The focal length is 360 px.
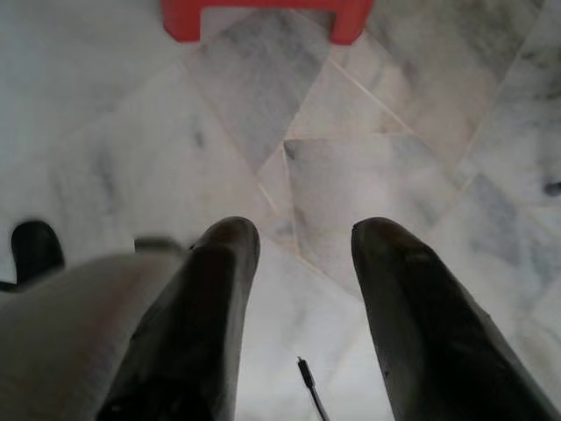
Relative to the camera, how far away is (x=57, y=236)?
23.32 inches

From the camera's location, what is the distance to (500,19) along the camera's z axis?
0.68m

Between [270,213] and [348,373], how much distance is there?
1.093 ft

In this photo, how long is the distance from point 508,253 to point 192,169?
2.051 ft

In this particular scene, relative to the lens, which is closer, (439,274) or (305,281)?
(439,274)

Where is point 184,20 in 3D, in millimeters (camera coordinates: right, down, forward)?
(-147, -290, 546)

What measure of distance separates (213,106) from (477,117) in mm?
498

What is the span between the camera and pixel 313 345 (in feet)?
2.13

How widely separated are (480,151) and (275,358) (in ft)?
1.80

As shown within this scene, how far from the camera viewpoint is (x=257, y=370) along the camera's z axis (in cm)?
63.9

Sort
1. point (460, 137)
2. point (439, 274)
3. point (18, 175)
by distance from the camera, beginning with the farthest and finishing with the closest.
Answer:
1. point (460, 137)
2. point (18, 175)
3. point (439, 274)

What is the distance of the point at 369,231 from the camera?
9.2cm

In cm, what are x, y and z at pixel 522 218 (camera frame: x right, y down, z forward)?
(47.9, 2.2, 69.1)

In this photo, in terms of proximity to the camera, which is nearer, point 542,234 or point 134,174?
point 134,174

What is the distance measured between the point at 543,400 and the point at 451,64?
74.1cm

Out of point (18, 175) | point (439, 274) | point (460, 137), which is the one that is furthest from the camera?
point (460, 137)

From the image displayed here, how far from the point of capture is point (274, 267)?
2.080 feet

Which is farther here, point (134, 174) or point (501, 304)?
point (501, 304)

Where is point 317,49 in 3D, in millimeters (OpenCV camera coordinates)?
(69, -285, 636)

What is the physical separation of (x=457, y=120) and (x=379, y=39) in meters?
0.21

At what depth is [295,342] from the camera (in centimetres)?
64.4

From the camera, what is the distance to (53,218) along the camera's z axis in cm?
59.0

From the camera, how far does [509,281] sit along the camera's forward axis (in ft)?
2.27
